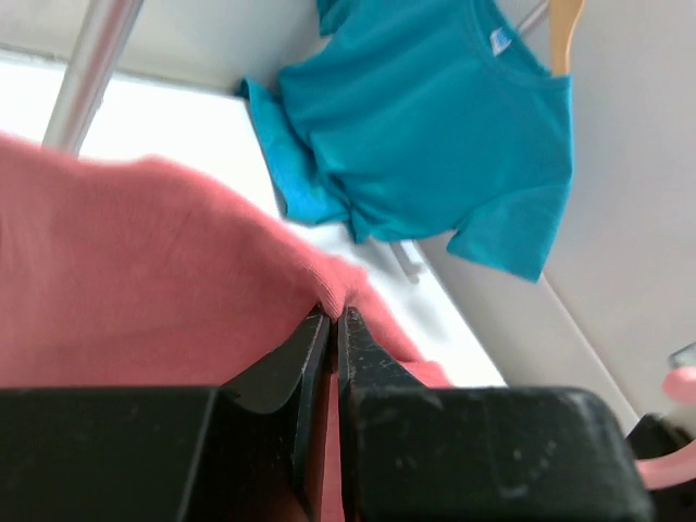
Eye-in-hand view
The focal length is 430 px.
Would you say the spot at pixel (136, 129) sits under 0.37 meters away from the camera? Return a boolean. False
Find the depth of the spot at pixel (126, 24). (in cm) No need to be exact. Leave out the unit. 25
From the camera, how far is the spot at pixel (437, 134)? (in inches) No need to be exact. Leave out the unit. 23
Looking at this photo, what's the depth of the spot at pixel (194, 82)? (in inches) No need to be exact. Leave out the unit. 25
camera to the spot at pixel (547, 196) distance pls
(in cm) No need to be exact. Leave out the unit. 54
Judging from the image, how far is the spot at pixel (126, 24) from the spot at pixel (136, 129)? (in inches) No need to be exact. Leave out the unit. 11
